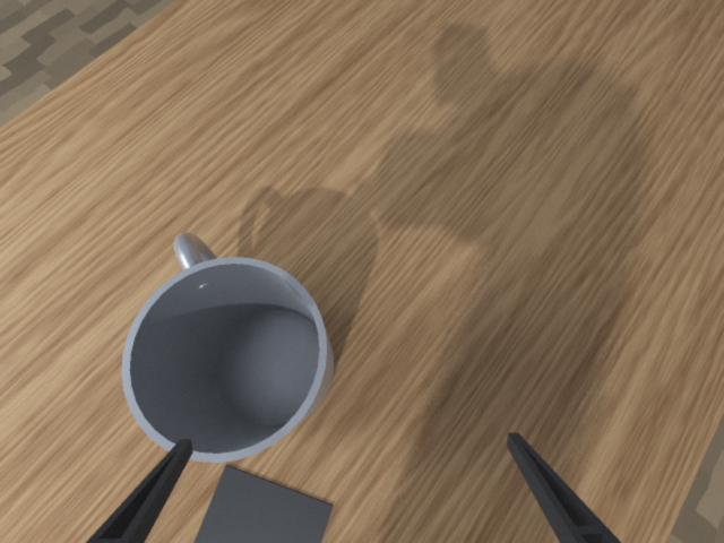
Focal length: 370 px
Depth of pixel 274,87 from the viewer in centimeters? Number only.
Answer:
31.0
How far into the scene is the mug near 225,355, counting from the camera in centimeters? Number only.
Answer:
24.0
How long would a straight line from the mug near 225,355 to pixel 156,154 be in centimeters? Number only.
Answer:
16.8
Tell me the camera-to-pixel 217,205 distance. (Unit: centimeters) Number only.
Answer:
27.5
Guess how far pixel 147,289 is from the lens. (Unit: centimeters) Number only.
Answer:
25.5
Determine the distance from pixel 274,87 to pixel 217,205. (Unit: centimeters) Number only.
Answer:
11.5
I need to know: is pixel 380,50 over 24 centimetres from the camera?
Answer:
Yes
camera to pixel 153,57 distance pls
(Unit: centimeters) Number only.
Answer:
31.3
